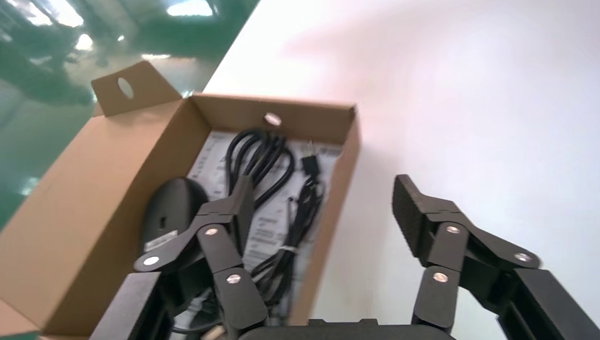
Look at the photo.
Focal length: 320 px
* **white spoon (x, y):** No white spoon in view.
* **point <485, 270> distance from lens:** 10.3 cm.
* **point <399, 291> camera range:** 22.9 cm.
